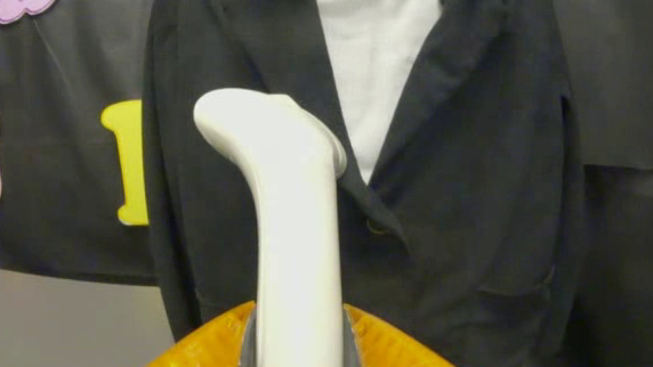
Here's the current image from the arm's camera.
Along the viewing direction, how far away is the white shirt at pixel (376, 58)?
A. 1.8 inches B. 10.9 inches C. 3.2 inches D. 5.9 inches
B
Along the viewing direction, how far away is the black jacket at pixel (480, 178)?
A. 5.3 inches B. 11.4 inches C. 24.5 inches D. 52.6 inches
B
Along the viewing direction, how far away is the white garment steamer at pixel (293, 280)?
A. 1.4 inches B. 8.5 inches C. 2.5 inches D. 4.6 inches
D
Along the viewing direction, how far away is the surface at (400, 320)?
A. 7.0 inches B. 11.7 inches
B
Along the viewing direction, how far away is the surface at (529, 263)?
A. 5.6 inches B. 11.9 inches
B
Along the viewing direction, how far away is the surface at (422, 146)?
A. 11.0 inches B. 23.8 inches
A
